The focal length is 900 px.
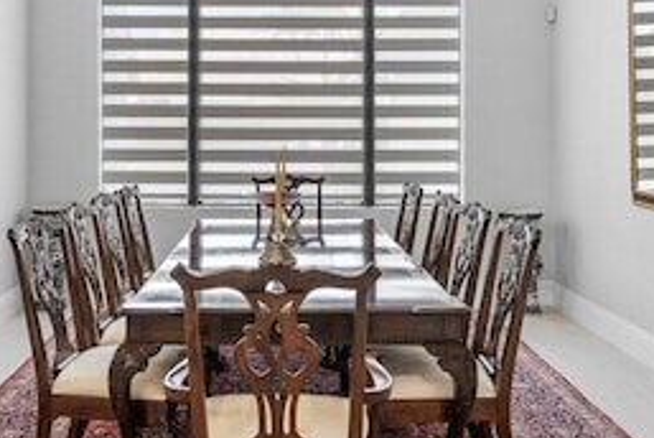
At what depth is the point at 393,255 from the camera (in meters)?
3.59

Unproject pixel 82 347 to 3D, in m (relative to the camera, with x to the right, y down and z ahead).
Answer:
(-0.84, 0.43, 3.08)

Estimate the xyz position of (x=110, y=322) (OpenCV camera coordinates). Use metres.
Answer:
(-0.87, 0.41, 3.60)

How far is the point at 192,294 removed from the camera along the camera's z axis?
1.95 meters

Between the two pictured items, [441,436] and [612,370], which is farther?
[612,370]

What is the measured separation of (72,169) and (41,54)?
788mm

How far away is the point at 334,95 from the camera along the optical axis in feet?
20.0

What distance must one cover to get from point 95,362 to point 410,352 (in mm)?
1068

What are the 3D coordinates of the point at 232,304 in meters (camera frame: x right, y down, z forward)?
(-0.27, 0.24, 2.60)

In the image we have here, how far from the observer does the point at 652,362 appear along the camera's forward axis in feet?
15.3

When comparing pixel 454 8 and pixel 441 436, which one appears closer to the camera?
pixel 441 436

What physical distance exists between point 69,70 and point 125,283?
2283 mm

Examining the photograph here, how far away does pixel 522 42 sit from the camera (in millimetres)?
6019

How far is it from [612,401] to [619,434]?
46cm

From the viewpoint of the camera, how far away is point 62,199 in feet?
19.4

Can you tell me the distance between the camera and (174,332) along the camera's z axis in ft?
8.45

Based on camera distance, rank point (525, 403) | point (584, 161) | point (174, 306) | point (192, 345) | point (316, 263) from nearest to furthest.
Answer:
point (192, 345) < point (174, 306) < point (316, 263) < point (525, 403) < point (584, 161)

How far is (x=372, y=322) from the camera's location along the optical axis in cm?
260

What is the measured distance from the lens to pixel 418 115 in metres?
6.15

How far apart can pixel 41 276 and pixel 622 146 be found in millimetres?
3400

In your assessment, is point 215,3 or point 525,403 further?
point 215,3

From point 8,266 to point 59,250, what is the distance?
2996 millimetres

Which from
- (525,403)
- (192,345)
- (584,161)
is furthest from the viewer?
(584,161)
